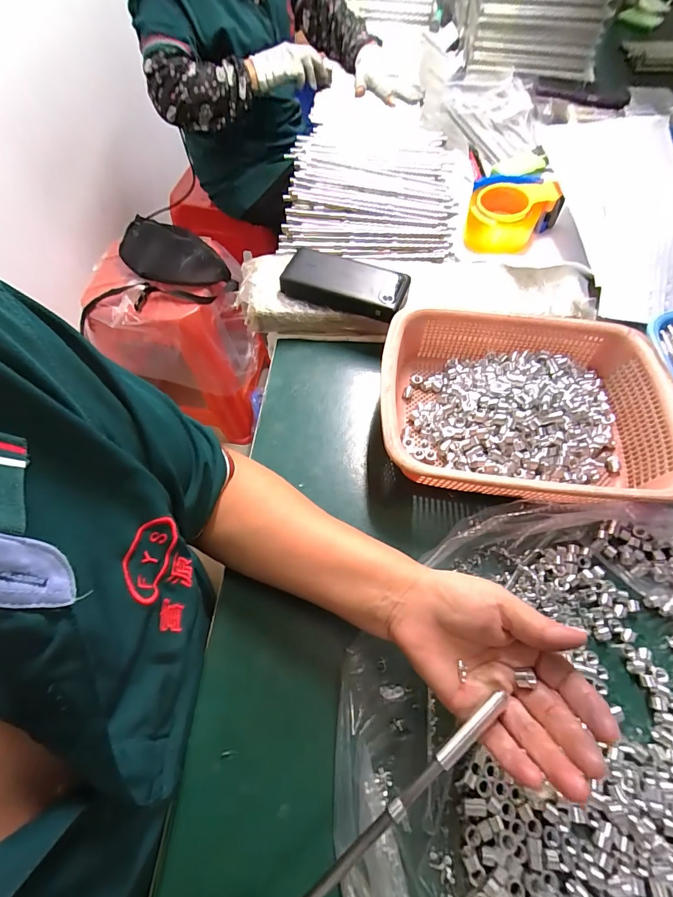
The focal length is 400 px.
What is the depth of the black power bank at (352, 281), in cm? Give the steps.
Edges: (283, 270), (405, 301)
Physical size ≈ 15.7 cm
Size in pixels = √((405 − 283)² + (301 − 270)²) = 126 px
Depth = focal length × physical size ÷ size in pixels = 400 × 15.7 ÷ 126 = 49.8 cm
